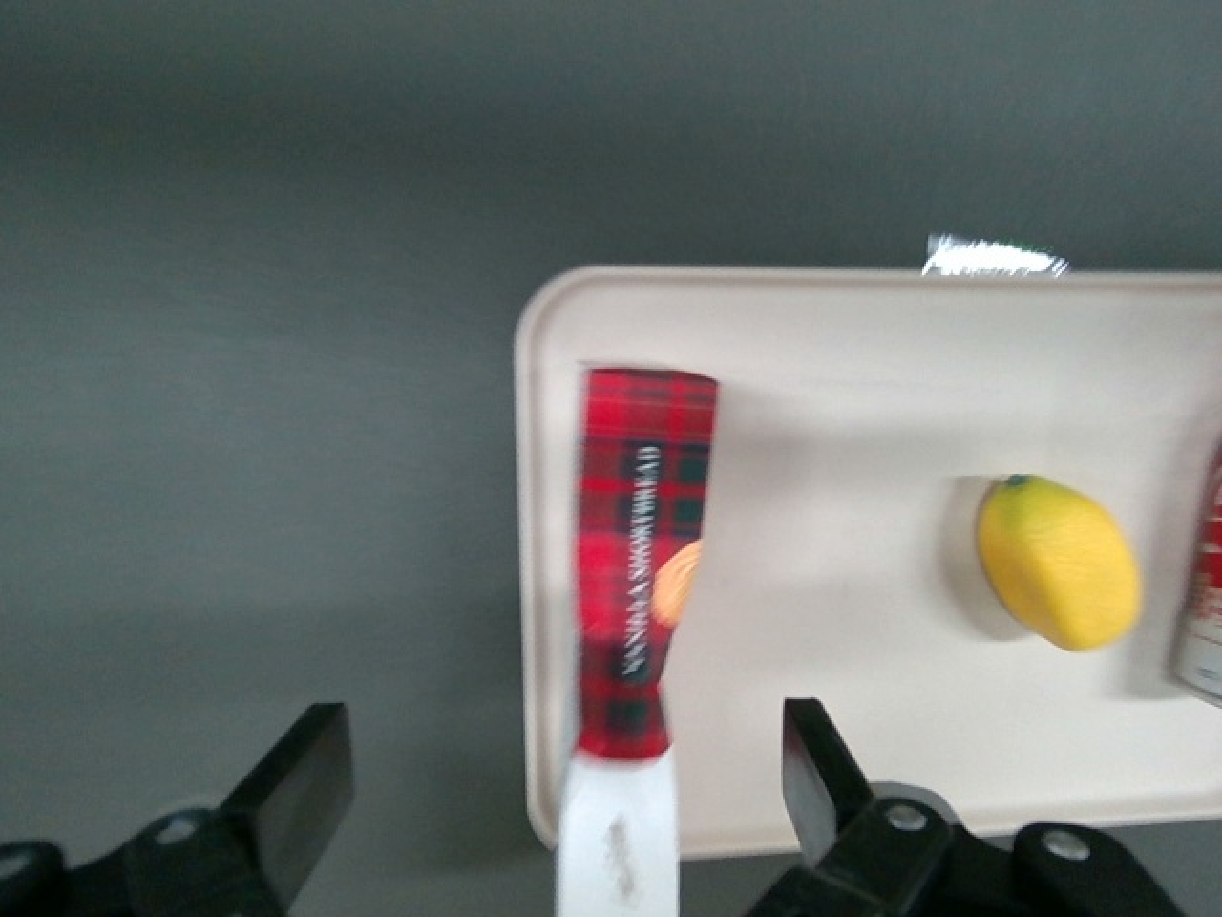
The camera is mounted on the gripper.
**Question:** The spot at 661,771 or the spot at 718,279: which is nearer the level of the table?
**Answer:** spot at 718,279

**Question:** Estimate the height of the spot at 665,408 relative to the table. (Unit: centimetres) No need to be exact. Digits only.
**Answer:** 10

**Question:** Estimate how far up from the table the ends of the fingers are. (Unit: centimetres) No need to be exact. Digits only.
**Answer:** 17

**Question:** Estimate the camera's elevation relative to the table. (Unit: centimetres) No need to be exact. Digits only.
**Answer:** 33

